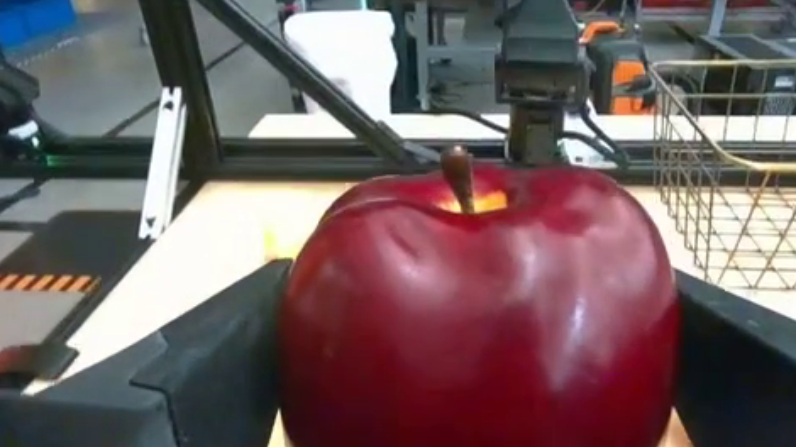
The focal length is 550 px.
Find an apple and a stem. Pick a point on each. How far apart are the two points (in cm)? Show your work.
Apple: pixel (481, 305), depth ≈ 7.3 cm
Stem: pixel (454, 158), depth ≈ 8.8 cm
Offset across the image ≈ 2.1 cm
Depth offset = 8.8 - 7.3 = 1.5 cm
Distance = √(offset across the image² + depth offset²) = √(2.1² + 1.5²) = 2.6 cm
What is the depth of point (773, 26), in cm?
321.9
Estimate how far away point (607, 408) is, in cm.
7.4
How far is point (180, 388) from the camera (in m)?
0.064
